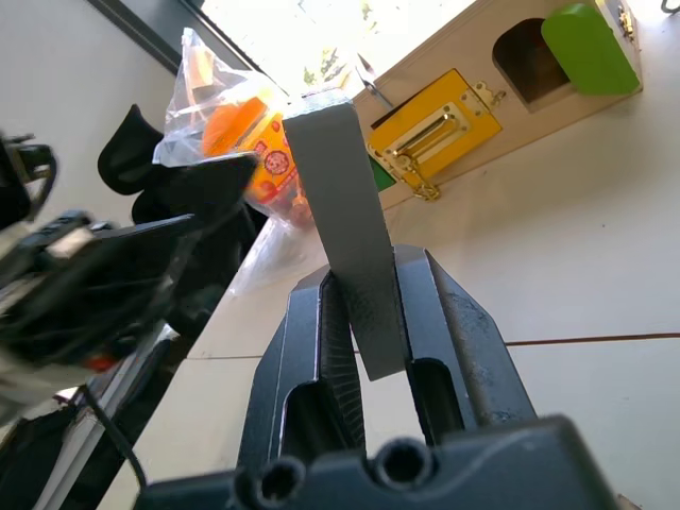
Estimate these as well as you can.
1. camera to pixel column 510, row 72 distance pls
29.7 cm
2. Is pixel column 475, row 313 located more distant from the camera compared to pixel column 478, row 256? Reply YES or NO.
NO
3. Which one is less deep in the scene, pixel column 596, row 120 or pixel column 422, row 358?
pixel column 422, row 358
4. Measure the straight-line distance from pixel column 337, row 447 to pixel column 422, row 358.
2.0 cm
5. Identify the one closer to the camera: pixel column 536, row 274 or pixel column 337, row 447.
pixel column 337, row 447
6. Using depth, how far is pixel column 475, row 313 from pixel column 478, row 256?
24.7 cm
